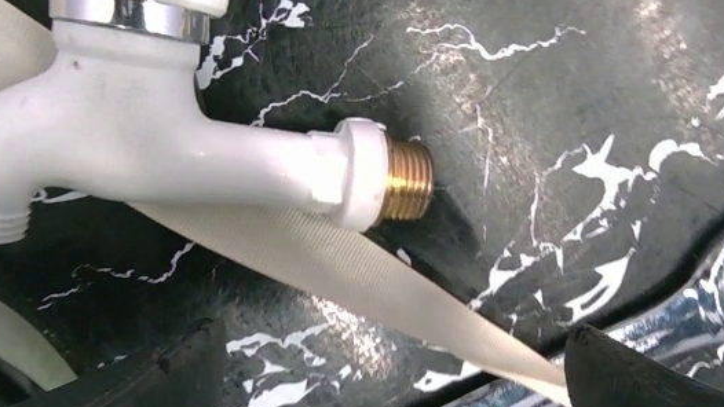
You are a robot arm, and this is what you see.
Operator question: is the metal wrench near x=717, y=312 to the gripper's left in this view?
no
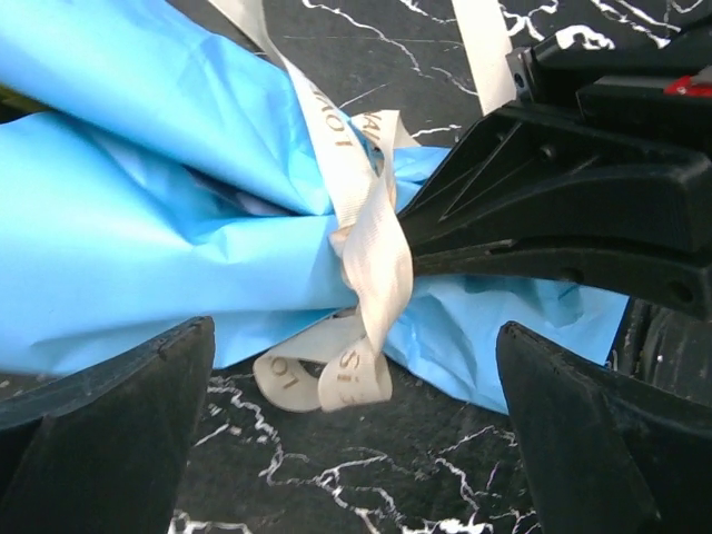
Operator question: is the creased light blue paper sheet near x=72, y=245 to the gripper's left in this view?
yes
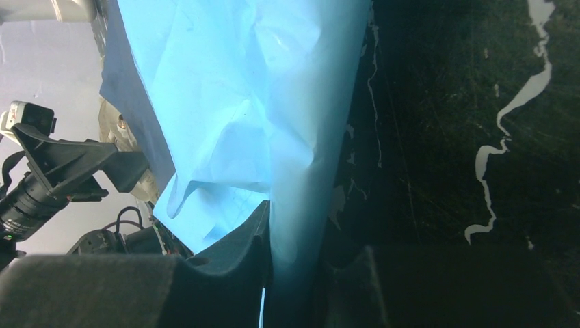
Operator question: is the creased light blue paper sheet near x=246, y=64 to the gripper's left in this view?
yes
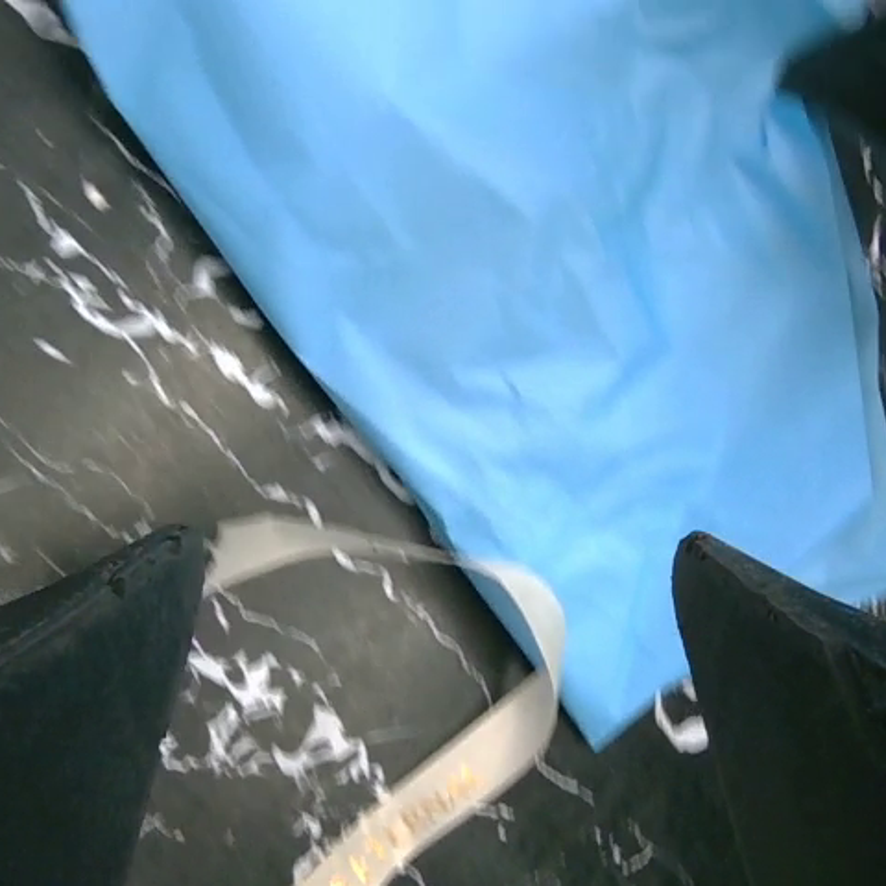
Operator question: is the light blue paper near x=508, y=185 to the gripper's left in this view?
no
